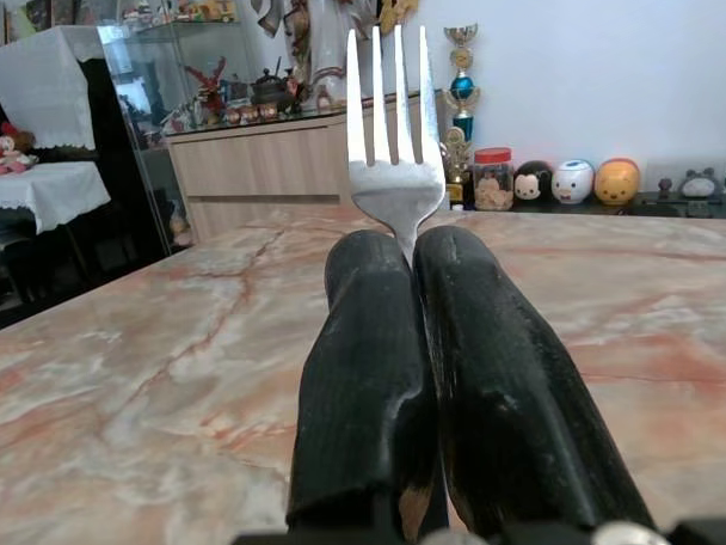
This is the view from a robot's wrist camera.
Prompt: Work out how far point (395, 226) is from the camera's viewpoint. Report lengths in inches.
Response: 4.4 inches.

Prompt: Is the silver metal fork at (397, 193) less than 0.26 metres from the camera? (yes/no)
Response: Yes.

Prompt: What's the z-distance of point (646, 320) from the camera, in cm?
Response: 41.4 centimetres.

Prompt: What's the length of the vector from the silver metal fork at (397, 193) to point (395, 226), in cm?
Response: 0.9 centimetres.

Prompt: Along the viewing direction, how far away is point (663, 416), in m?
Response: 0.310 metres.

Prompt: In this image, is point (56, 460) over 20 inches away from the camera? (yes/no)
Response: No.

